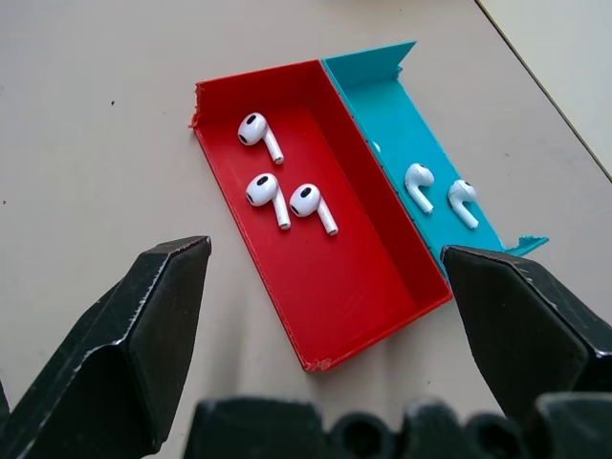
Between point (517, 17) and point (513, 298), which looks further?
point (517, 17)

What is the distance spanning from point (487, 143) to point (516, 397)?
226mm

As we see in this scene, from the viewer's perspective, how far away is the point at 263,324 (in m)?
0.178

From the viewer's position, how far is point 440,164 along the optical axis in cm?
24.3

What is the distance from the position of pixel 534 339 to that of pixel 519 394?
13 millimetres

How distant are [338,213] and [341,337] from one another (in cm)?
6.7

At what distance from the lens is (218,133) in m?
0.211

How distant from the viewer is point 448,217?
22.9 centimetres

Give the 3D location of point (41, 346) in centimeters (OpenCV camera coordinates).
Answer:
(-10.5, 4.8, 15.2)

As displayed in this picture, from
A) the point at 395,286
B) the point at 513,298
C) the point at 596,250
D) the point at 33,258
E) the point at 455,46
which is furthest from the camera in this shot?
the point at 455,46

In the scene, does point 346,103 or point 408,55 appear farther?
point 408,55

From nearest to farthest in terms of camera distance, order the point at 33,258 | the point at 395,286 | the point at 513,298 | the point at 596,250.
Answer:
the point at 513,298 → the point at 33,258 → the point at 395,286 → the point at 596,250

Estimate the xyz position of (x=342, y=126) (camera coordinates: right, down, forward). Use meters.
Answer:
(0.023, -0.057, 0.212)

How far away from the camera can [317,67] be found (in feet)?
0.697

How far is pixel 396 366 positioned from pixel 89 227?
161 millimetres

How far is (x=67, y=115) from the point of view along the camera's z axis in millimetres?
194

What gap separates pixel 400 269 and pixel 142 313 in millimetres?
162

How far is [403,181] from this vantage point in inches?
9.11

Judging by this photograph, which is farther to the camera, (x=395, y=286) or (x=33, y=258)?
(x=395, y=286)

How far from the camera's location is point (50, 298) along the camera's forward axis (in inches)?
6.28

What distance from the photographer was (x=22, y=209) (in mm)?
170

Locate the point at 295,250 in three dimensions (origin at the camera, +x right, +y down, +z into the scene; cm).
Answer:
(-0.3, 1.1, 19.6)

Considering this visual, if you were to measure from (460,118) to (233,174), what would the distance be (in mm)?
167
